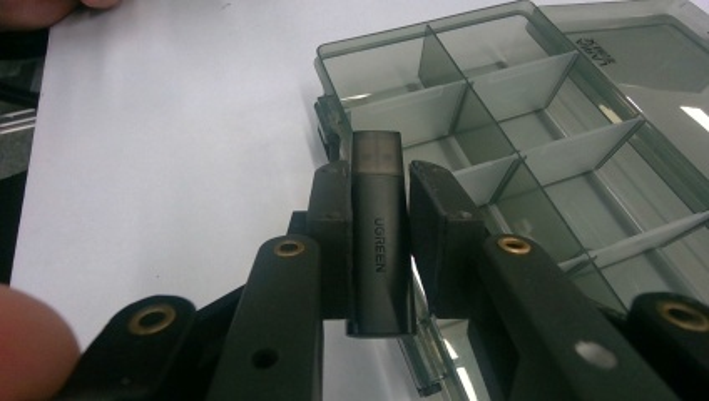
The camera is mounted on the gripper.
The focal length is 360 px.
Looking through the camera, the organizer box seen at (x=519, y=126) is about 21 centimetres away.
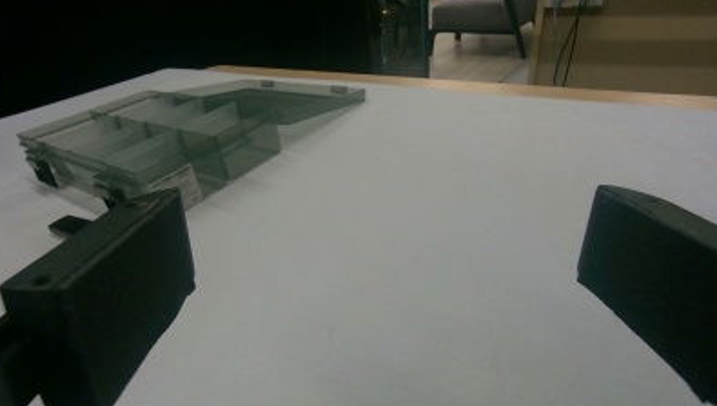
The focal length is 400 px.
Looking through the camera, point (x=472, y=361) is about 16 centimetres away.
